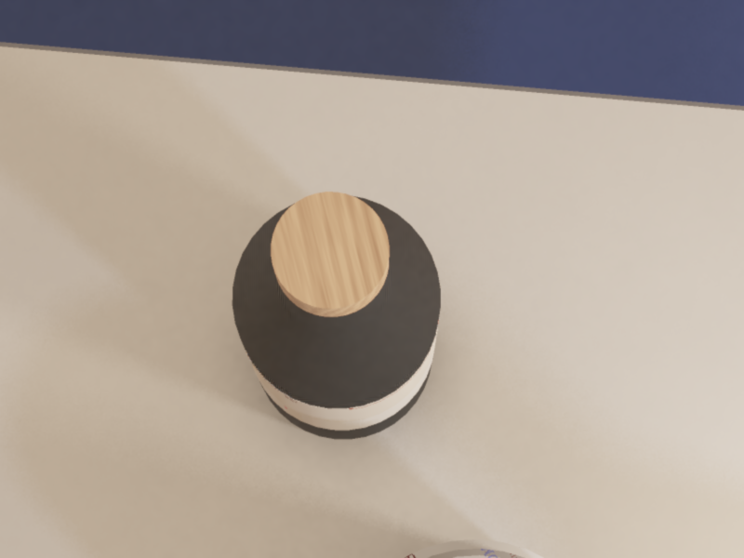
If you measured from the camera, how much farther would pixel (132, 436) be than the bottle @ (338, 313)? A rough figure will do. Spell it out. twenty-two centimetres
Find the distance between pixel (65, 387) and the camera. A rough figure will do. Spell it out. ninety-two centimetres
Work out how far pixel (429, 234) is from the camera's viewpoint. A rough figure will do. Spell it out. ninety-three centimetres
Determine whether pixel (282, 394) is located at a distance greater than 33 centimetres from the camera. yes
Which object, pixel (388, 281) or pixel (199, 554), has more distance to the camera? pixel (199, 554)
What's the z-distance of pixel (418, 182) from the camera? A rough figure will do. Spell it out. ninety-three centimetres
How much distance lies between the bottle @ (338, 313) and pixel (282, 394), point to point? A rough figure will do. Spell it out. eleven centimetres
